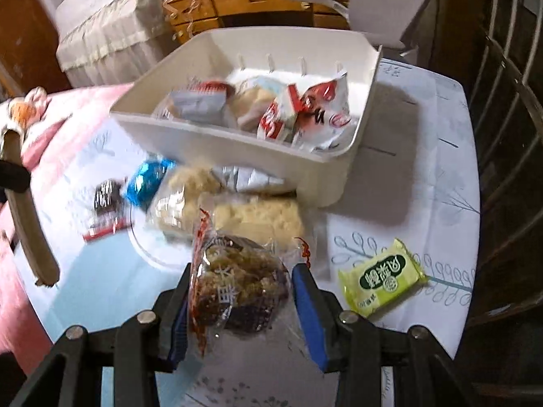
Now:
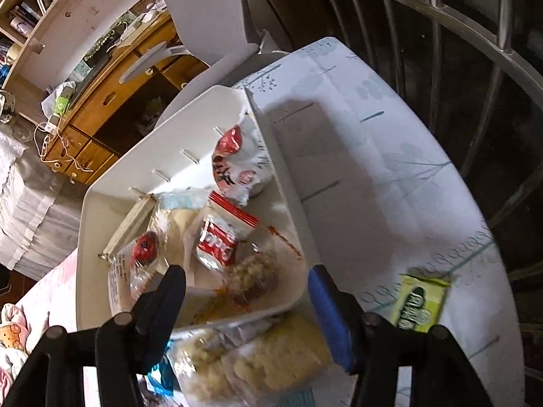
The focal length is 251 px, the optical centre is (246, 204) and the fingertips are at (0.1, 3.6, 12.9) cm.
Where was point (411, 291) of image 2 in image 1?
[396, 255]
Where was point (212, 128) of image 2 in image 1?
[335, 61]
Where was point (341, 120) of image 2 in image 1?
[425, 126]
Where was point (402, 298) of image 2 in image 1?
[385, 255]
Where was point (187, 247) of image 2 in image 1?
[251, 113]
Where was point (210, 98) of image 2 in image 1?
[351, 39]
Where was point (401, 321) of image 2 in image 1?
[373, 272]
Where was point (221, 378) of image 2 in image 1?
[195, 212]
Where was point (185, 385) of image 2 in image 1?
[158, 202]
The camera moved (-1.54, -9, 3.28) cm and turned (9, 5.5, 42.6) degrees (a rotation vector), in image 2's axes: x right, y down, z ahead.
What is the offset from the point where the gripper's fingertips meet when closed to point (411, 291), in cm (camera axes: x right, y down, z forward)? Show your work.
In image 1: (396, 255)
Lens distortion: too large to triangulate
Depth by eye ~ 15.9 cm
Right of the camera ~ 13.1 cm
Down from the camera ~ 6.9 cm
Offset = (right, down, depth) - fingertips = (13.1, 6.9, 15.9) - (0.1, 3.6, 12.9) = (13.0, 3.3, 3.0) cm
Is that point where the fingertips would close? no
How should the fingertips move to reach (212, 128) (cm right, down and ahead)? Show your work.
In image 1: (335, 61)
Lens distortion: too large to triangulate
Depth by eye ~ 32.0 cm
Right of the camera ~ -4.5 cm
Down from the camera ~ -10.0 cm
Offset = (right, down, depth) - fingertips = (-4.5, -10.0, 32.0) - (0.1, 3.6, 12.9) = (-4.6, -13.6, 19.1) cm
Is that point where the fingertips would close? no
